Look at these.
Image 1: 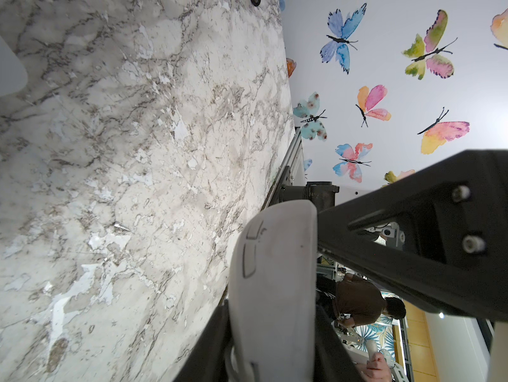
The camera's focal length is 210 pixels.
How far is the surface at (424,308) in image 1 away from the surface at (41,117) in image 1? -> 0.225 meters
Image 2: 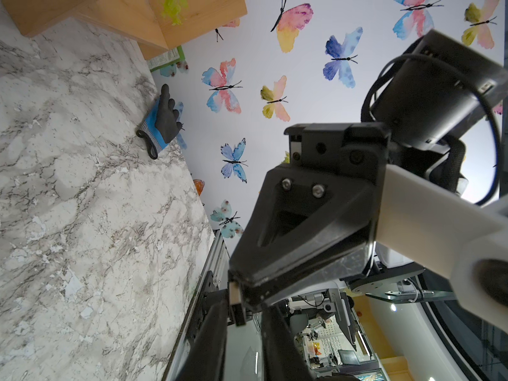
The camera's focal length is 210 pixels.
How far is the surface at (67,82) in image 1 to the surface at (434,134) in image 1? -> 0.798 meters
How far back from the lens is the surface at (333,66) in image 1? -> 0.601 meters
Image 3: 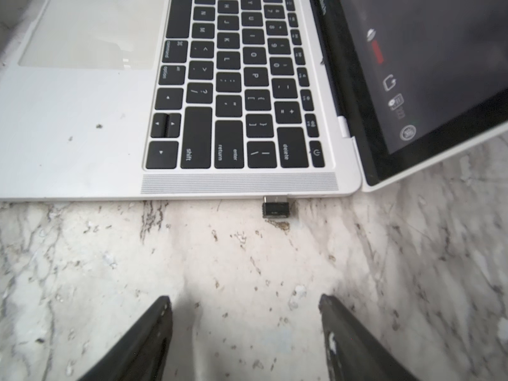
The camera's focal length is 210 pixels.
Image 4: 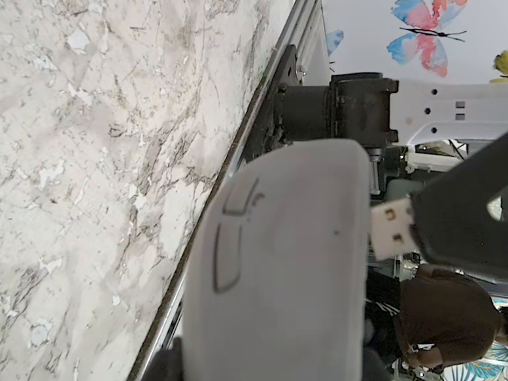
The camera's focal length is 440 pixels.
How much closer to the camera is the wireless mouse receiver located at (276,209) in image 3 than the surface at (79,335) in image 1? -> 0.041 meters
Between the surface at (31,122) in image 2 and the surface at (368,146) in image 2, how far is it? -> 0.358 meters
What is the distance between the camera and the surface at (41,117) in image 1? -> 0.135 meters
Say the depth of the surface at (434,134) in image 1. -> 0.598 meters
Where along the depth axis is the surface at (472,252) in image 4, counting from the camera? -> 0.086 meters
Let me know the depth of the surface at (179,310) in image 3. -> 0.097 meters
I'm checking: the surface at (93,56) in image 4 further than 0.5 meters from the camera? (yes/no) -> No
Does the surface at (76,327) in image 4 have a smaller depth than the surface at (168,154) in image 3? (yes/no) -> No
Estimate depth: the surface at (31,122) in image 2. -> 0.246 meters
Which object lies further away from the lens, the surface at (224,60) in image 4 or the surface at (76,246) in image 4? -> The surface at (224,60) in image 4
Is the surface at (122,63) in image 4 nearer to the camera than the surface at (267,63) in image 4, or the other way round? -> The surface at (122,63) in image 4
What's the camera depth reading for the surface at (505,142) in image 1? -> 0.553 meters
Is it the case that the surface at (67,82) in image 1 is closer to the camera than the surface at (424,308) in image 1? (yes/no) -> No
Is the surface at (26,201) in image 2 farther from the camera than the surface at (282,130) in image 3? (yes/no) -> Yes
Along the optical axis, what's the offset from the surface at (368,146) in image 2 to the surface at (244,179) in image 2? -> 0.647 meters
